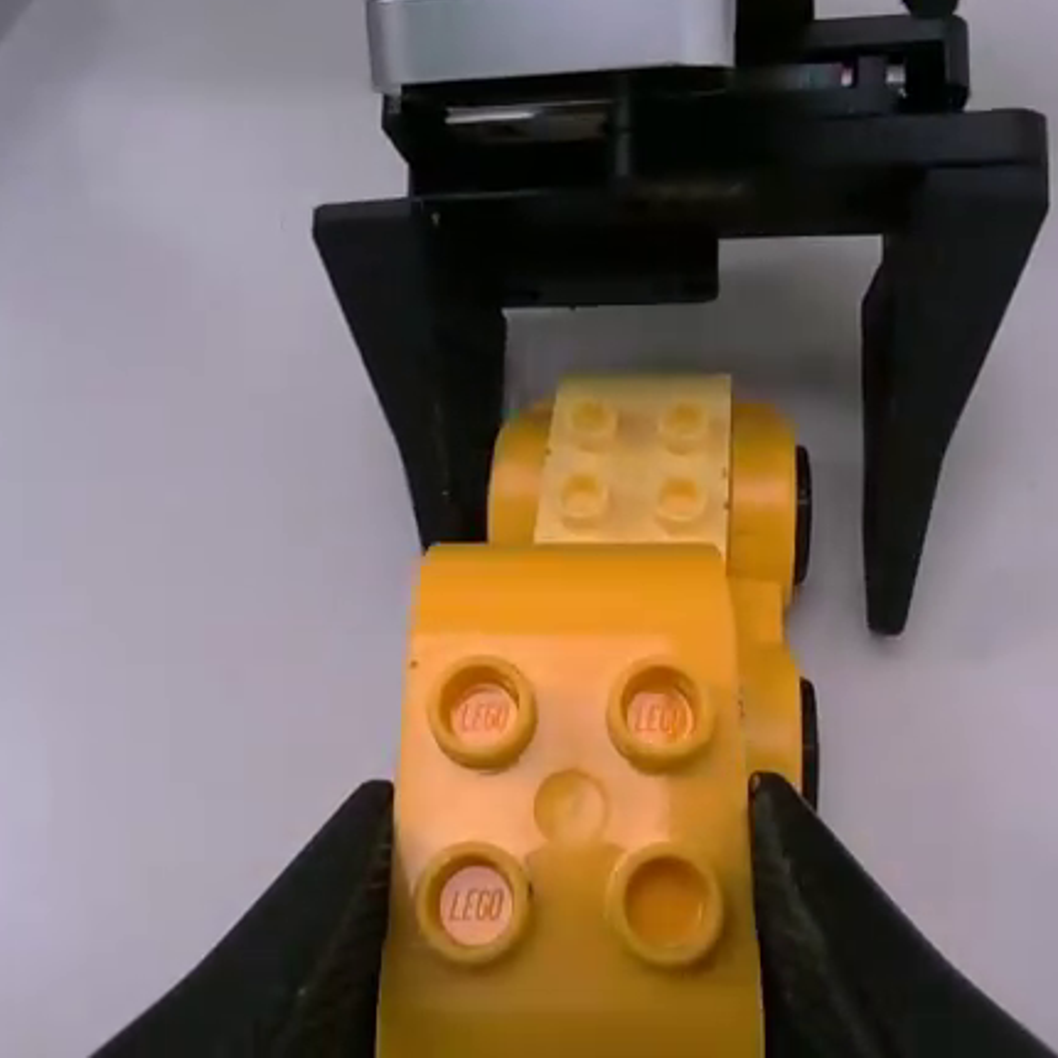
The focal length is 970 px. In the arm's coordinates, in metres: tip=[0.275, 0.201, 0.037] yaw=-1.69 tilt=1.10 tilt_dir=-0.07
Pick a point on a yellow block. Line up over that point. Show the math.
Yellow block: pixel (569, 803)
Spot straight below the gripper: (568, 832)
Gap right in the image ≈ 0.001 m
Gap up in the image ≈ -0.001 m
Image right, in the arm's axes = (cos(yaw), sin(yaw)) = (cos(-1.69), sin(-1.69)) = (-0.119, -0.993)
Image up, in the arm's axes = (-sin(yaw), cos(yaw)) = (0.993, -0.119)
Move = gap right × image right + gap up × image up = 0.001 × (-0.119, -0.993) + (-0.001) × (0.993, -0.119) = (-0.001, -0.001) m
Target = tip + move = (0.275, 0.201) + (-0.001, -0.001) = (0.274, 0.200) m
Distance to move = √((-0.001)² + (-0.001)²) = 0.001 m
Lined up to begin with (within 0.02 m)? 0.001 < 0.02, so yes
